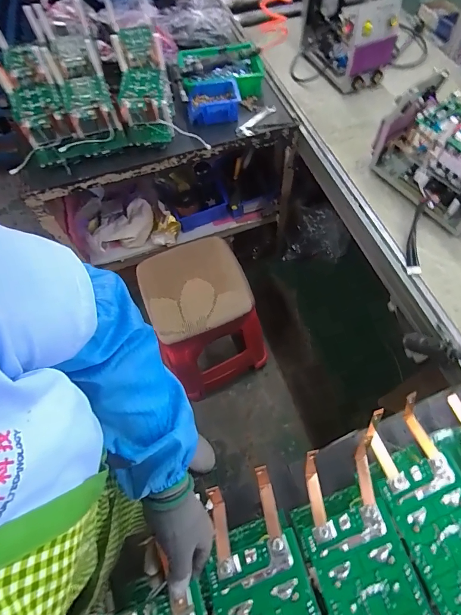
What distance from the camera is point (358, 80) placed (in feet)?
3.234

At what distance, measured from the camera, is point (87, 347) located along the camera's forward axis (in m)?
0.342

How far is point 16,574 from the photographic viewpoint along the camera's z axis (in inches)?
8.70

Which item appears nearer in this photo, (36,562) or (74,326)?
(36,562)

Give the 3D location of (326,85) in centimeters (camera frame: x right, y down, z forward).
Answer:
(30.2, -70.0, 102.0)

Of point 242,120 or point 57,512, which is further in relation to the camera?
point 242,120

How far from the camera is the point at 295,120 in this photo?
945 mm

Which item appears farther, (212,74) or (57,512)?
(212,74)

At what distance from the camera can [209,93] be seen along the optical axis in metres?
0.976

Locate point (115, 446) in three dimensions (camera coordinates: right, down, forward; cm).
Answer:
(-12.1, 14.7, 40.7)

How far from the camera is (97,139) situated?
3.052 ft

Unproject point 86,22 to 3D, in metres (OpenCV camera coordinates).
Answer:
(-0.493, -0.987, 1.166)

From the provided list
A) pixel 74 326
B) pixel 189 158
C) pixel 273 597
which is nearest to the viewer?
pixel 74 326

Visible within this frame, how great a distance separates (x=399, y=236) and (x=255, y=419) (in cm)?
84.8

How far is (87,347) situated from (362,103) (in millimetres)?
1063

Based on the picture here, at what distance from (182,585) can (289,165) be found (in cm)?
102.7

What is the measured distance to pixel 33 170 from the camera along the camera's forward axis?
95.5 cm

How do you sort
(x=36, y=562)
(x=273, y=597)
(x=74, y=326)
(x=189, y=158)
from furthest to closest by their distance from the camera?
1. (x=189, y=158)
2. (x=273, y=597)
3. (x=74, y=326)
4. (x=36, y=562)

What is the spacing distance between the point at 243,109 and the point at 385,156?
44.7 cm

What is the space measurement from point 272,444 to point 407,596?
2.845 feet

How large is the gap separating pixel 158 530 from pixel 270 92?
106.7cm

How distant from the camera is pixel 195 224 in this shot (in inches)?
51.16

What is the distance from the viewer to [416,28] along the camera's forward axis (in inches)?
44.43
